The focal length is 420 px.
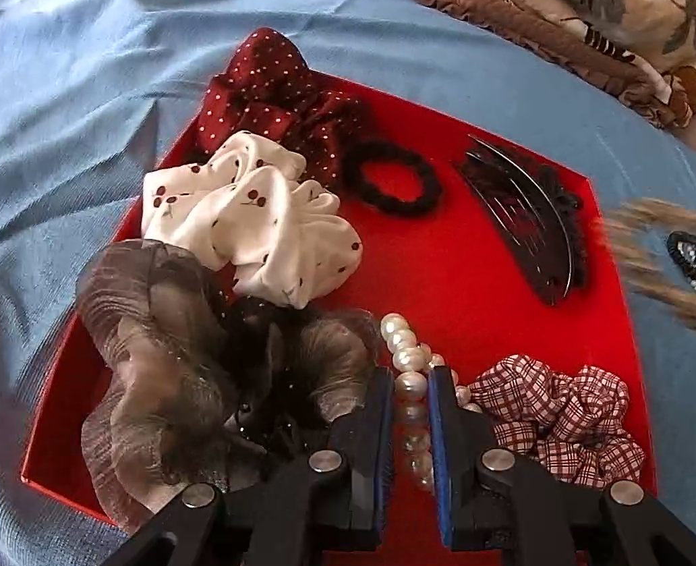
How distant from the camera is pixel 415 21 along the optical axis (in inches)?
14.79

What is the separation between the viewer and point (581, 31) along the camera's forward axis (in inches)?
15.64

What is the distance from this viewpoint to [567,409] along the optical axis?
0.474ft

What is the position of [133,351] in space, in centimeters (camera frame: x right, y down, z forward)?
(-5.2, 1.6, 8.9)

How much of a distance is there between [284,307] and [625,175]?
0.37m

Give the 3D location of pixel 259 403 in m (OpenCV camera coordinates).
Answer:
(-0.026, 0.035, 0.115)

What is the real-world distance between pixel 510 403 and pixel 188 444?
0.12m

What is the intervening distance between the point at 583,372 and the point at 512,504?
5.61 inches

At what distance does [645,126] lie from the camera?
0.42 meters

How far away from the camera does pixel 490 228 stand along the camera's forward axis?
23.1 centimetres

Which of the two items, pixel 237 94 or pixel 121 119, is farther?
pixel 121 119

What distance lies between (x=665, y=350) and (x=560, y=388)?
6.10 inches

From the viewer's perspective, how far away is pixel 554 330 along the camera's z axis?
0.664ft

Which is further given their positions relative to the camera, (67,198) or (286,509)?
(67,198)

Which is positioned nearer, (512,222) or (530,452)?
(530,452)

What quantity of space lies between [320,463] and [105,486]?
0.06m

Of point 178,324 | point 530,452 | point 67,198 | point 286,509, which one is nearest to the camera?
point 286,509

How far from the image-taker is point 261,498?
7.2 cm

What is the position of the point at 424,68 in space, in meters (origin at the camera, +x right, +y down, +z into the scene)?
(0.061, -0.187, 0.322)

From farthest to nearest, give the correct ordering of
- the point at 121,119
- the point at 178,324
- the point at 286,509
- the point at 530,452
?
the point at 121,119 > the point at 530,452 > the point at 178,324 > the point at 286,509

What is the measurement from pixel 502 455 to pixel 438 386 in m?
0.03

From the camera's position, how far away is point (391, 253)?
0.20 meters

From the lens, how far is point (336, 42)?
305 mm
